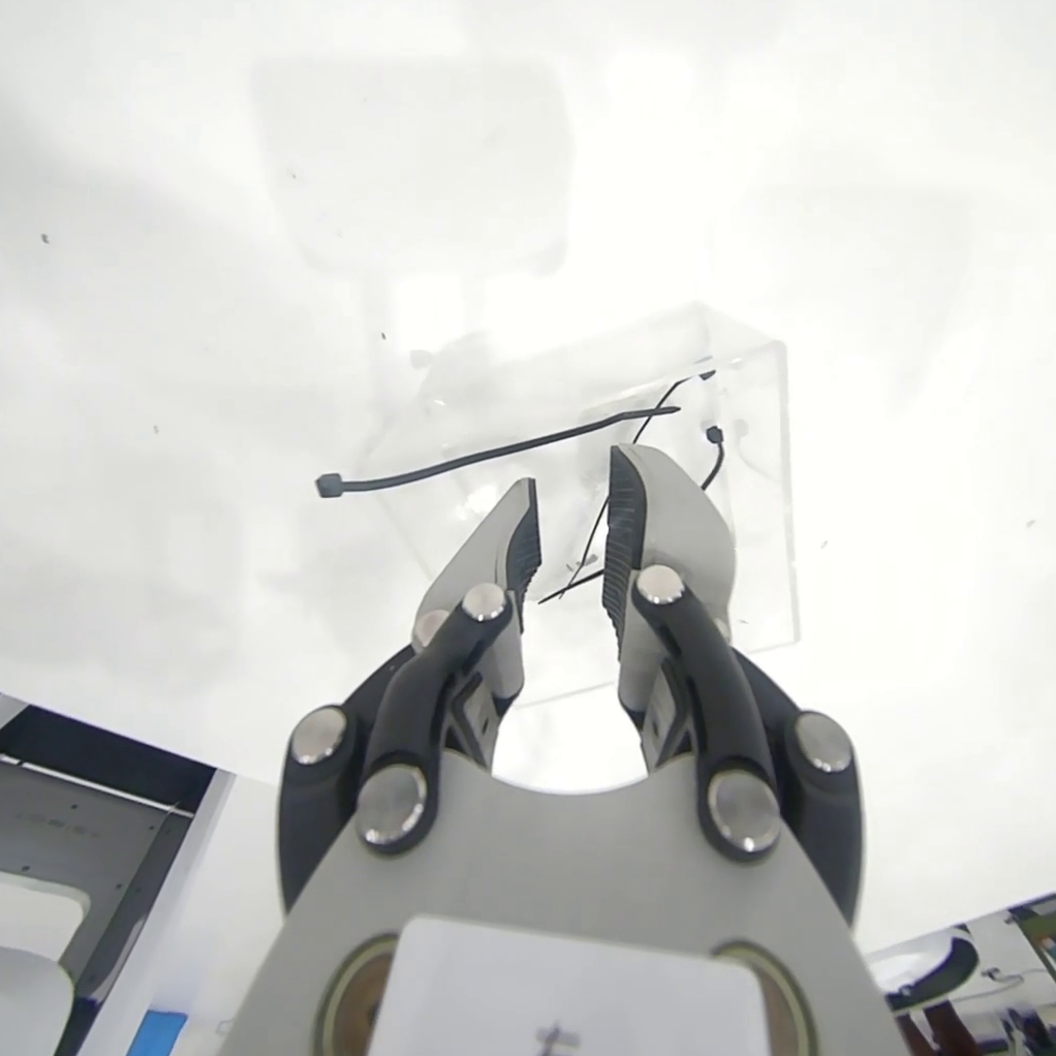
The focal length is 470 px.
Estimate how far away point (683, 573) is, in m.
0.087
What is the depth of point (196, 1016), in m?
2.354
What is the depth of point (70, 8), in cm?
9.2
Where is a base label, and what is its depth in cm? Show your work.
Position in the image: (573, 986)
Edge pixels: (385, 988), (761, 988)
Size in the image = 761 − 385 = 376 px
Physical size ≈ 3.8 cm
Depth = focal length × physical size / size in the image = 470 × 3.8 / 376 = 4.8 cm
